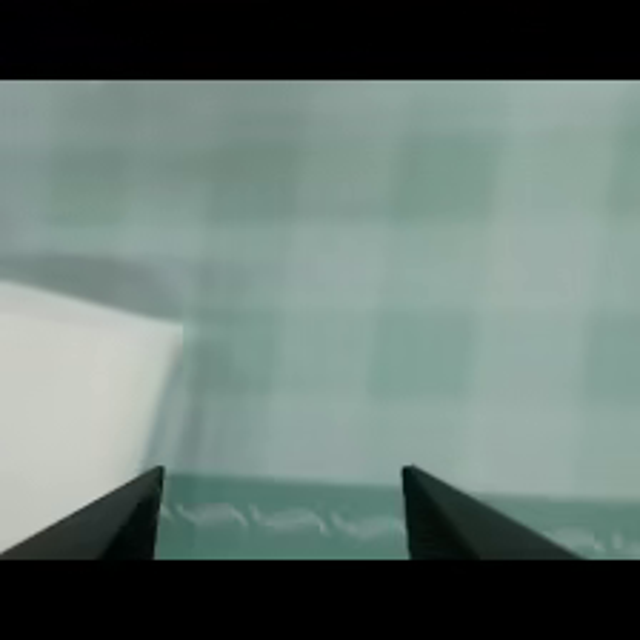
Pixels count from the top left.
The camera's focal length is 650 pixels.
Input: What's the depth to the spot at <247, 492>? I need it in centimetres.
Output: Around 28.3cm.
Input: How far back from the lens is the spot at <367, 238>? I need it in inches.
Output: Around 10.4in.
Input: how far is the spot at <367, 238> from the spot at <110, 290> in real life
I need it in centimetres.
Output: Around 11.7cm.
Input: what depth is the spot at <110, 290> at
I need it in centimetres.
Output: Around 29.5cm.
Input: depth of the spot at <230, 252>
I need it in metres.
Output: Around 0.280m.
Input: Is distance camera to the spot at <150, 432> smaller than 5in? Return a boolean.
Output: False
